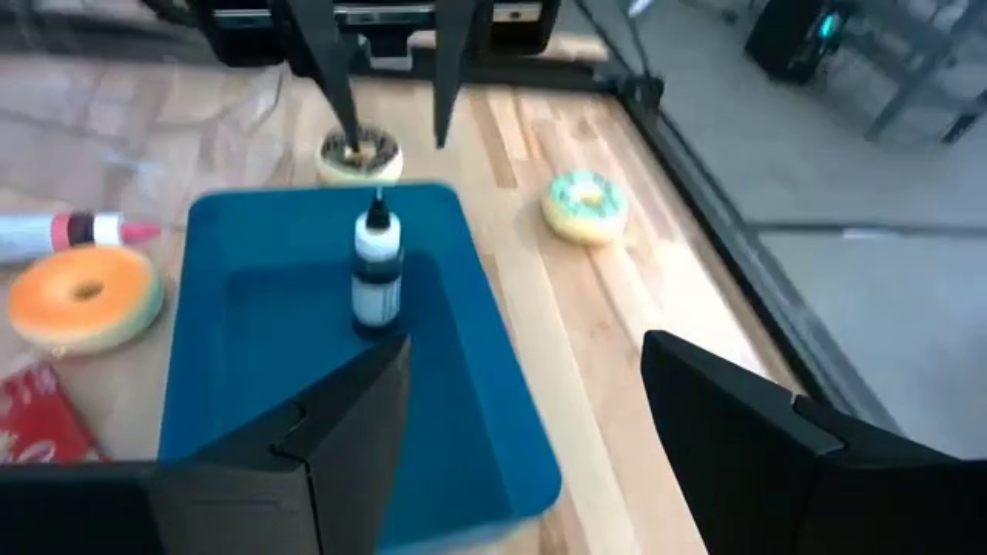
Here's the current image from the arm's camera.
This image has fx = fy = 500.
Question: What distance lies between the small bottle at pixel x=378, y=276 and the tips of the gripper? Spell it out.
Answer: twenty-two centimetres

